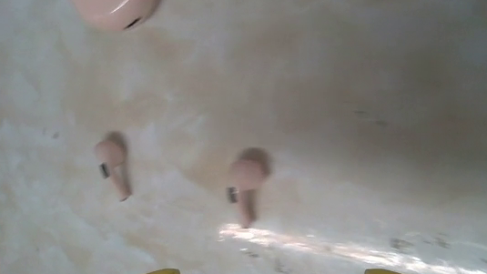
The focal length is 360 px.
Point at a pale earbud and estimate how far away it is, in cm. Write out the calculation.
Location: (111, 154)
Edge pixels: (106, 139), (125, 199)
Span in the image = √((125 - 106)² + (199 - 139)²) = 63 px
True span ≈ 3.3 cm
Depth = focal length × true span / span in the image = 360 × 3.3 / 63 = 18.9 cm
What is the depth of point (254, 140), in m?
0.16
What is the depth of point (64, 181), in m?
0.21
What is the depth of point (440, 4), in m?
0.13
